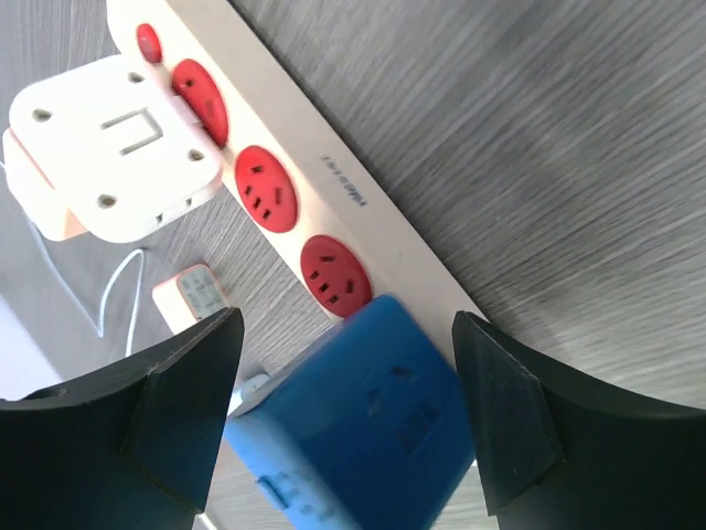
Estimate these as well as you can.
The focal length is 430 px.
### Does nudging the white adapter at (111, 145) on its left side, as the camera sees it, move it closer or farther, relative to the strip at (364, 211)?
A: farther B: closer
B

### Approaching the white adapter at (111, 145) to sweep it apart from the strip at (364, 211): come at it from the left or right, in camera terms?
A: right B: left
A

